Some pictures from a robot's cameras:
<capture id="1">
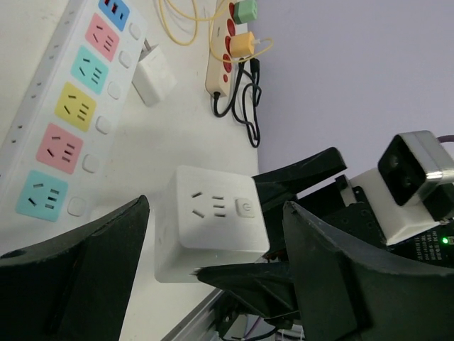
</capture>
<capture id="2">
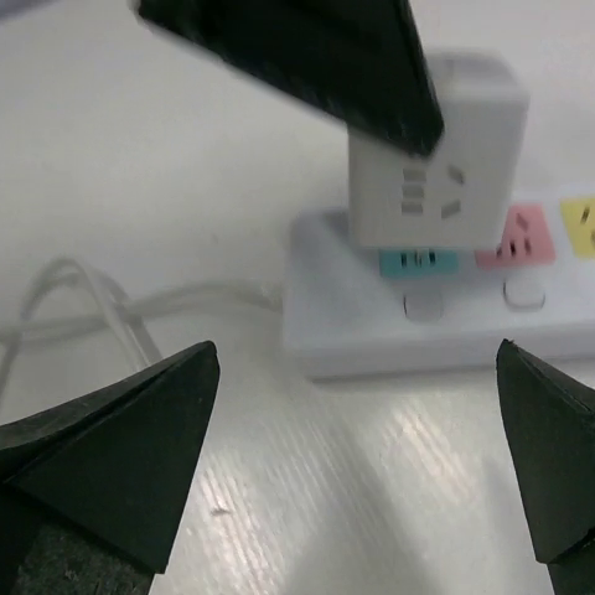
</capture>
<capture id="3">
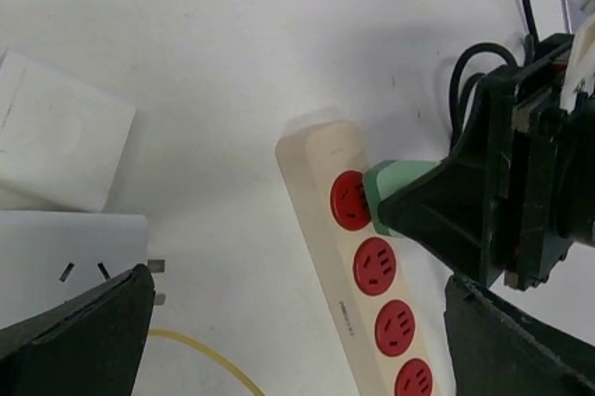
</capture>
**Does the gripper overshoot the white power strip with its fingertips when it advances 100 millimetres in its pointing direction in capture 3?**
no

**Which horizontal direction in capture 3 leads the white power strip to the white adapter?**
left

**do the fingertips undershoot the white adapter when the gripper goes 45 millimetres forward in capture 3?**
yes

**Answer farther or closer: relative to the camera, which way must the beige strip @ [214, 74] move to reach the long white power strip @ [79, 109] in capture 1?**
closer

